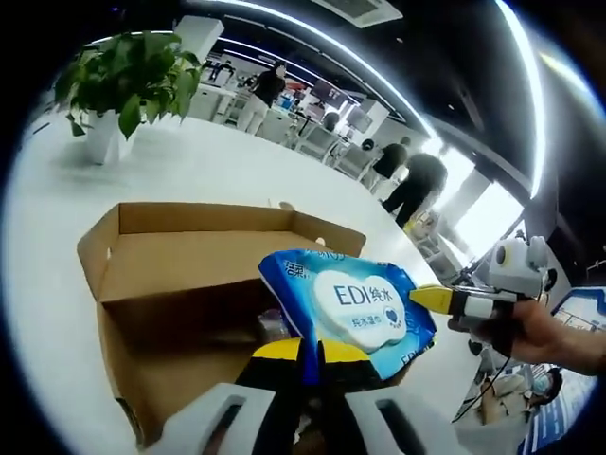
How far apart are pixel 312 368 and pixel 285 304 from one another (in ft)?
0.139

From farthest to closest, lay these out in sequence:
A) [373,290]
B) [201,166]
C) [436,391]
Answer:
1. [201,166]
2. [436,391]
3. [373,290]

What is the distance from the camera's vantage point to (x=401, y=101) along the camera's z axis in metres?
3.485

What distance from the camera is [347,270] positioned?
16.9 centimetres

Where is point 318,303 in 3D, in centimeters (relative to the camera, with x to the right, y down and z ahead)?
(0.4, 3.8, 12.4)

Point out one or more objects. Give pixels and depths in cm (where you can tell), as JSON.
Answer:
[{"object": "potted plant", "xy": [128, 81]}, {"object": "open cardboard box", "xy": [175, 284], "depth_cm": 11.7}, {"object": "blue wet-wipe pack", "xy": [348, 308], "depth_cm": 13.5}, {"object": "white table", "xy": [204, 166], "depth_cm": 40.5}]

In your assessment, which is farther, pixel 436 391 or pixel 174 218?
pixel 436 391

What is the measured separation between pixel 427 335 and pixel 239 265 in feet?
0.673

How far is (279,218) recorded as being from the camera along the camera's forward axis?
342 mm

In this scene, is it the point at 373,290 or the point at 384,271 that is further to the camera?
the point at 384,271

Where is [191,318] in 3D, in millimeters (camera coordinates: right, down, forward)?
(-108, 65, 147)

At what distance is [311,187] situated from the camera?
0.652 m

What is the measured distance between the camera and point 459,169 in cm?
343.8

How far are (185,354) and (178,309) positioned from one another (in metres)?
0.062

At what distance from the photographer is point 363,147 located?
2.584m

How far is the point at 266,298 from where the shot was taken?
19.7cm

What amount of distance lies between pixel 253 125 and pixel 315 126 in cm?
81.2

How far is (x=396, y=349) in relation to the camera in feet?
0.465
